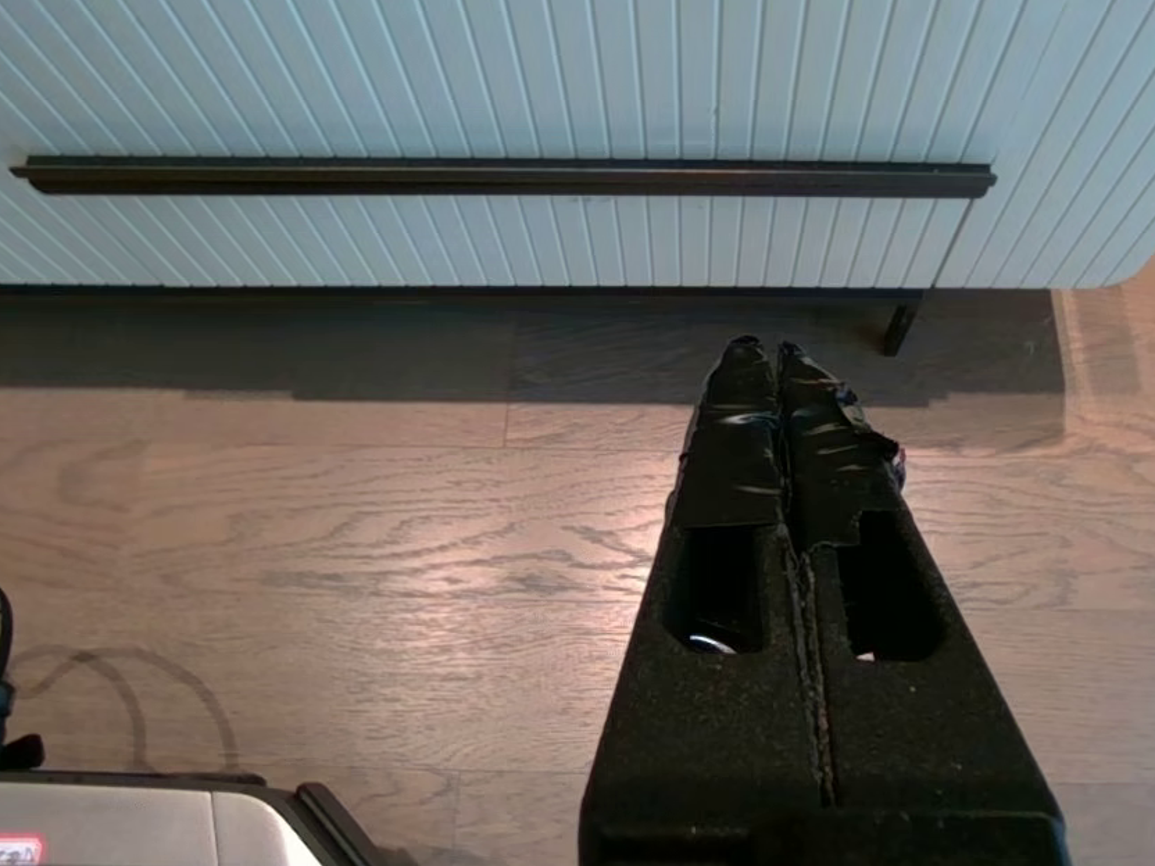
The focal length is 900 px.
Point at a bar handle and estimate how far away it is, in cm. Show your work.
Position in the image: (499, 176)
Edges: (14, 175), (994, 180)
Apparent span = sqrt((994 - 14)^2 + (180 - 175)^2) = 980 px
Actual span: about 59.7 cm
Depth = focal length * actual span / apparent span = 900 * 59.7 / 980 = 54.8 cm
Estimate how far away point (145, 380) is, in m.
0.800
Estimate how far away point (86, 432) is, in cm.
77.8
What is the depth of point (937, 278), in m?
0.666
